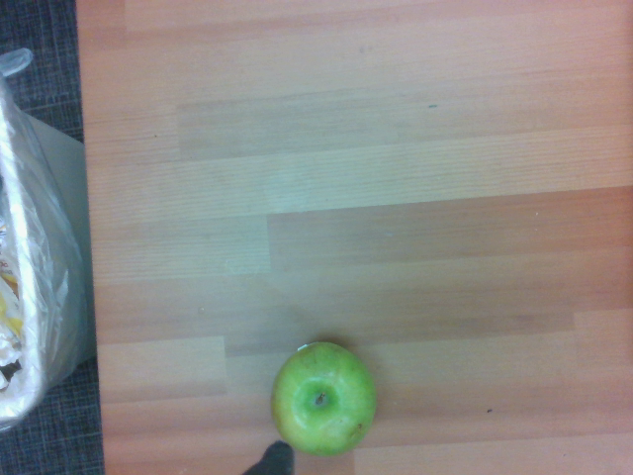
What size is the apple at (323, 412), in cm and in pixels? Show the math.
Actual span ~ 6.9 cm
Edges: (323, 342), (323, 455)
Span in pixels = 455 - 342 = 113 px
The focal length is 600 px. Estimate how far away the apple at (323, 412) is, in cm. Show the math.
Depth = focal length * actual span / span in pixels = 600 * 6.9 / 113 = 36.6 cm
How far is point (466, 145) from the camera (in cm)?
42.8
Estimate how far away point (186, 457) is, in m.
0.419
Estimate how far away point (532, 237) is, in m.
0.423
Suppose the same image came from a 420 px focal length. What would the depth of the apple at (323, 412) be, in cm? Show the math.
Depth = focal length * actual span / span in pixels = 420 * 6.9 / 113 = 25.6 cm
